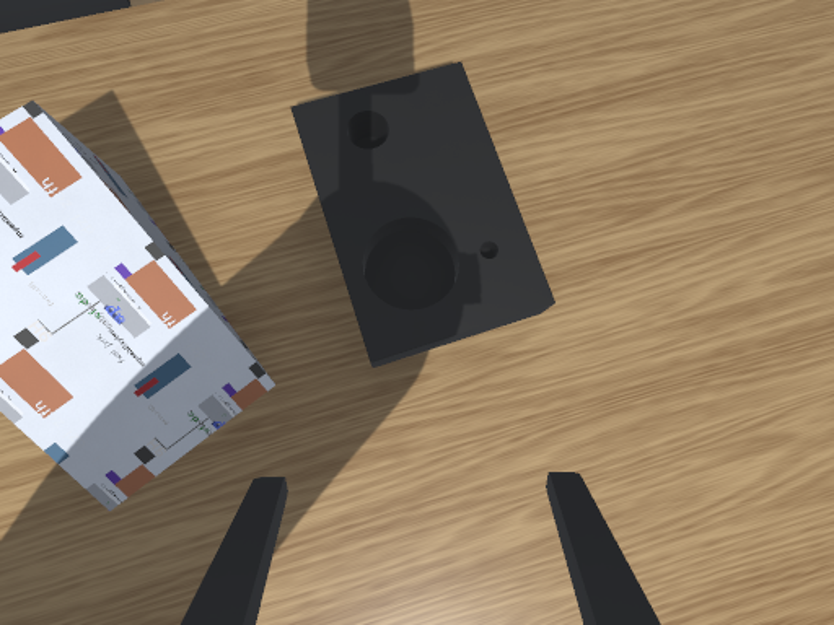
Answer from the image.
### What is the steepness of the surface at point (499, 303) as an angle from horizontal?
0°

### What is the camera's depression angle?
78°

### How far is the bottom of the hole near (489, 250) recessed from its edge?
0.4 inches

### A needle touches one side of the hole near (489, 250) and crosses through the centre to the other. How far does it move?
0.3 inches

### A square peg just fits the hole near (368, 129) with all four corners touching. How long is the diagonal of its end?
0.8 inches

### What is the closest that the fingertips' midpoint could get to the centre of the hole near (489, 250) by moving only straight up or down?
3.9 inches

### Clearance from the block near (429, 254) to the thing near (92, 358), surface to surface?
1.9 inches

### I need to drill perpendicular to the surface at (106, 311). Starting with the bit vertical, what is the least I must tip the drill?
25°

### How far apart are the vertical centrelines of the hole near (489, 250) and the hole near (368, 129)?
3.3 inches

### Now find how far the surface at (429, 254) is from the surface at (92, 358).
6.3 inches

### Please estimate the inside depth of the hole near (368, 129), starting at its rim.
0.9 inches

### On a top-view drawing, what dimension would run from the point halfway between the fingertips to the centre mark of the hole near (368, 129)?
6.0 inches

